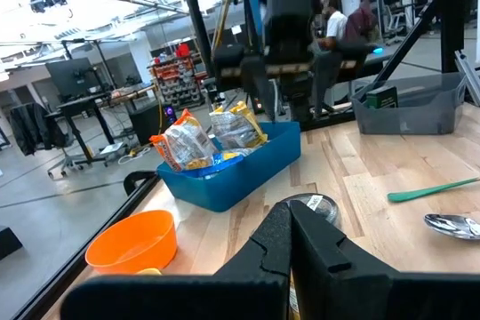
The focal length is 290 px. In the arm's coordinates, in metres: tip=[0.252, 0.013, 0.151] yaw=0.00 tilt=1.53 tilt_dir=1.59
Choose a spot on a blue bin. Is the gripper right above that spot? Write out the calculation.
Blue bin: pixel (217, 192)
Going straight down, the gripper lands: below the image
Offset right in the image ≈ -0.122 m
Offset up in the image ≈ 0.316 m
Image right, in the arm's axes = (cos(yaw), sin(yaw)) = (cos(0.00), sin(0.00)) = (1.000, 0.000)
Image up, in the arm's axes = (-sin(yaw), cos(yaw)) = (0.000, 1.000)
Move = offset right × image right + offset up × image up = -0.122 × (1.000, 0.000) + 0.316 × (0.000, 1.000) = (-0.122, 0.316) m
Goal = tip + move = (0.252, 0.013) + (-0.122, 0.316) = (0.130, 0.329) m
Length of the move = √((-0.122)² + 0.316²) = 0.339 m
Lined up (within 0.02 m)? 0.339 ≥ 0.02, so no
